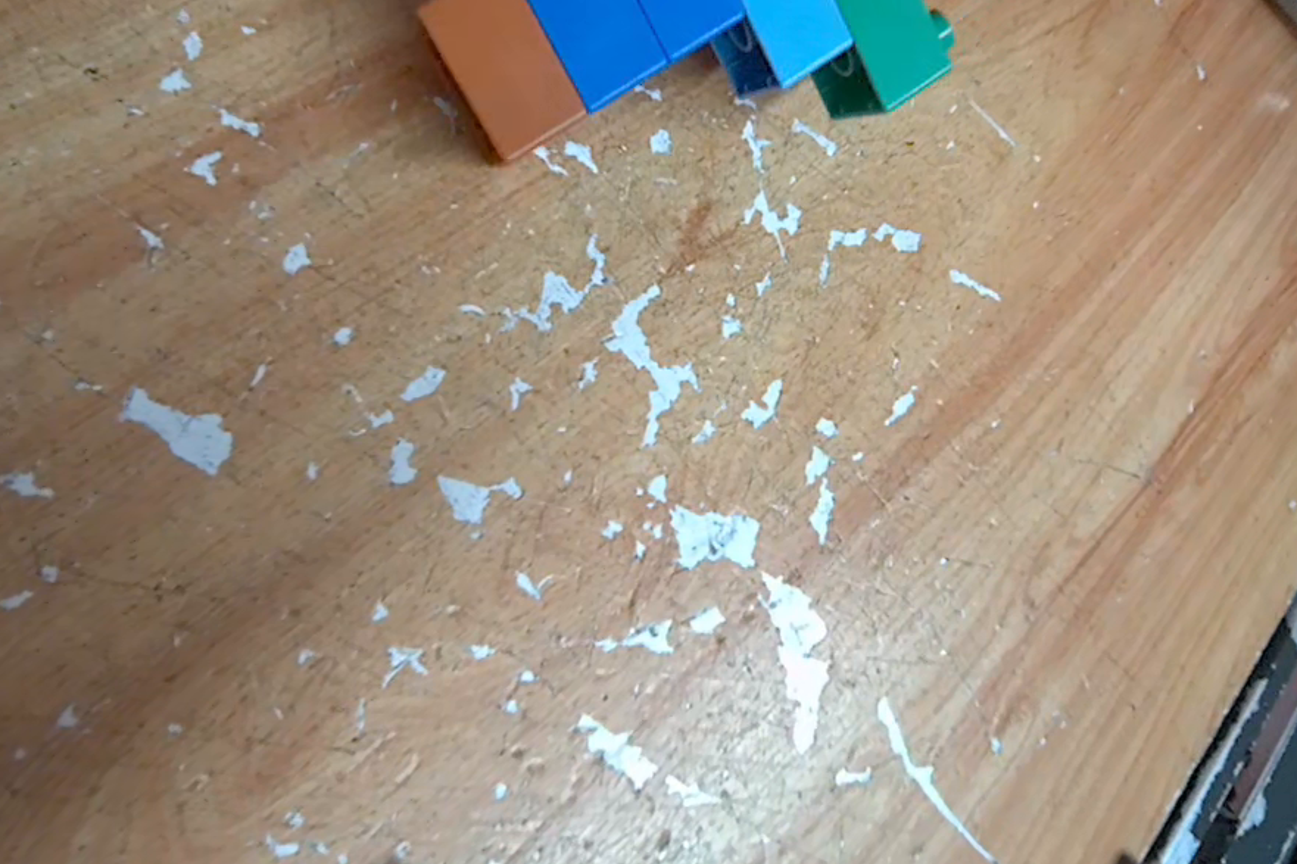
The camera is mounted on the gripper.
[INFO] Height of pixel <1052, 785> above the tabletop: 0.0cm
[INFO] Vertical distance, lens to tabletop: 21.0cm
